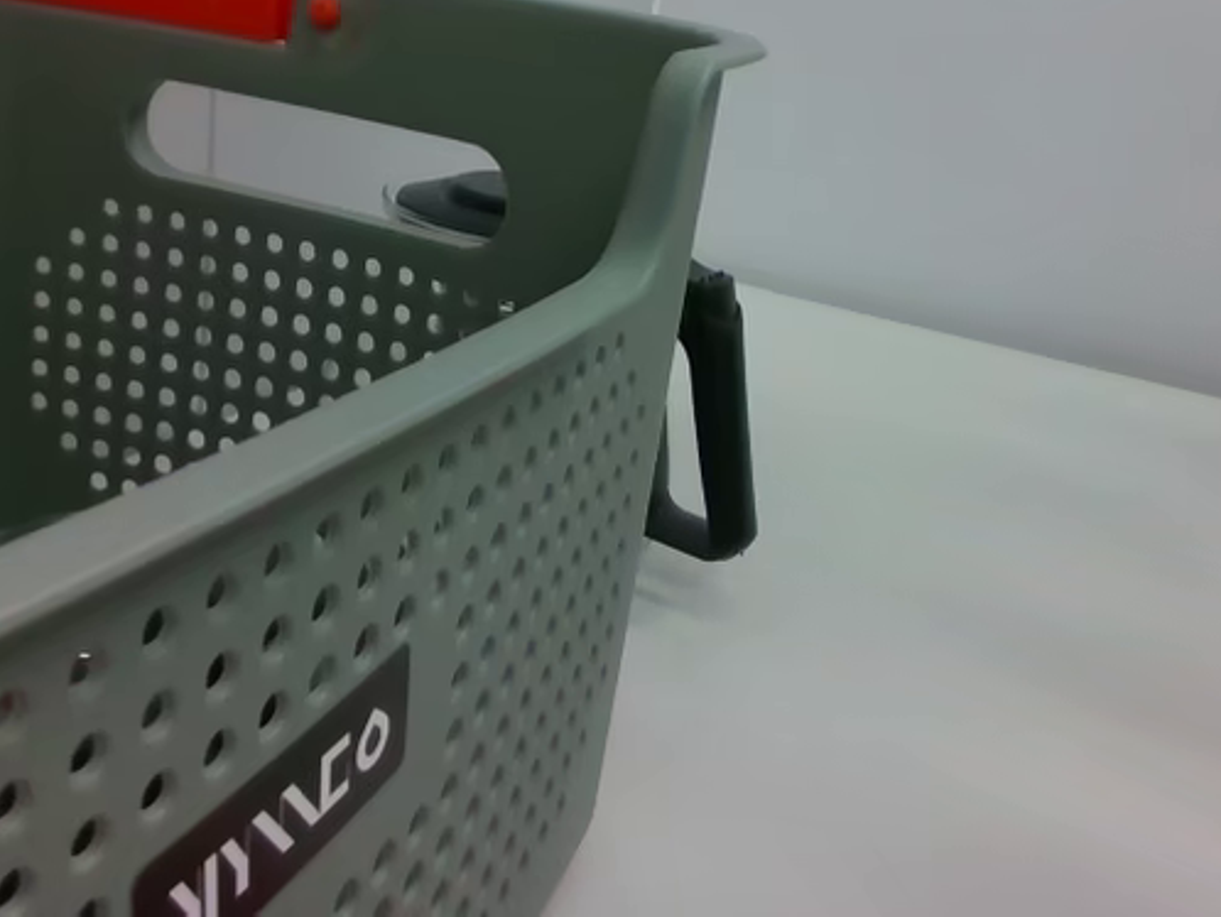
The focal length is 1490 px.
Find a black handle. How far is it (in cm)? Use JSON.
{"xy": [717, 415], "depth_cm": 46.3}
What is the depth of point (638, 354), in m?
0.292
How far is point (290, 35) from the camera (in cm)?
38.0
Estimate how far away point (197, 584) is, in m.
0.165
